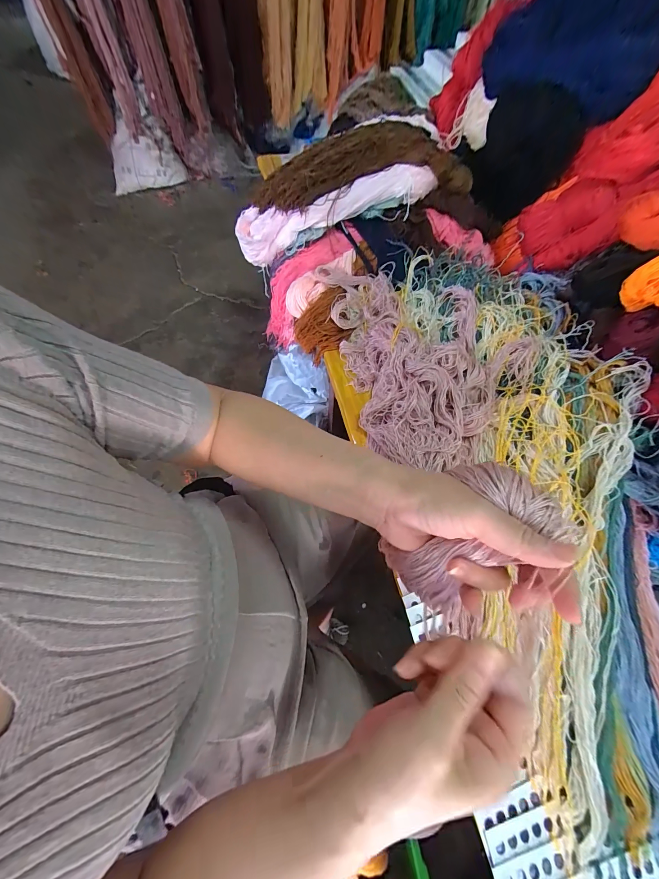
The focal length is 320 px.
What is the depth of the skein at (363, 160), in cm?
55.5
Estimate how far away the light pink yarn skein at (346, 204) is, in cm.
58.3
